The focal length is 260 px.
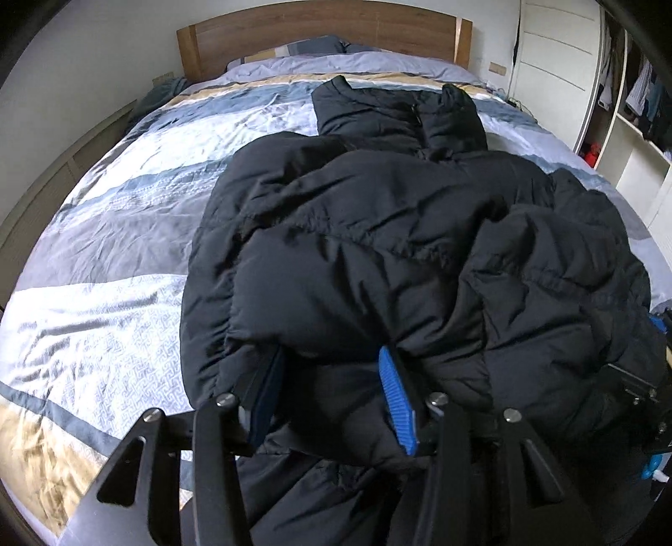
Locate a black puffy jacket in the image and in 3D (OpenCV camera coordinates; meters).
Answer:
(378, 235), at (0.021, -0.022, 0.117)

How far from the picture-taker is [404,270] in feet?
0.36

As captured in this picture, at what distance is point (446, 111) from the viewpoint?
11.94 inches

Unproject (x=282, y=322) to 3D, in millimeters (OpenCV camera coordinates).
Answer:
(-22, 17, 108)

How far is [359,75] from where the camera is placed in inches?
34.03

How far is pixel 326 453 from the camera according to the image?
95 mm

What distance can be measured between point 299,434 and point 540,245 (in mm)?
151

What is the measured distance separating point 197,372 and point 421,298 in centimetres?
11.5

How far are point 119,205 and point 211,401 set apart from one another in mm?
433

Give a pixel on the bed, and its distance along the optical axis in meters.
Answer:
[125, 210], 0.297 meters

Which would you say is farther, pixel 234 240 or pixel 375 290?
pixel 234 240

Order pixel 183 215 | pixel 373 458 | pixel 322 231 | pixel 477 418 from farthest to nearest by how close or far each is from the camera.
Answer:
pixel 183 215 → pixel 322 231 → pixel 373 458 → pixel 477 418

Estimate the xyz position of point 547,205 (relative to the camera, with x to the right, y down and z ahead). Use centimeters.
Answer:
(28.2, -10.1, 24.0)

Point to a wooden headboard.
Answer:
(319, 29)

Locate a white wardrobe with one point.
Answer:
(554, 63)

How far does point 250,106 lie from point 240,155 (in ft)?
1.87

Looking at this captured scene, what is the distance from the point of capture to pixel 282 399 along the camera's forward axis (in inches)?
4.09

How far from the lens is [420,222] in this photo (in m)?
0.12

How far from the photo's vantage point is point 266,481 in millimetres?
92

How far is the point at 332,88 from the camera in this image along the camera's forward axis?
32.6 cm

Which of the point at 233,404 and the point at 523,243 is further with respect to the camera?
the point at 523,243
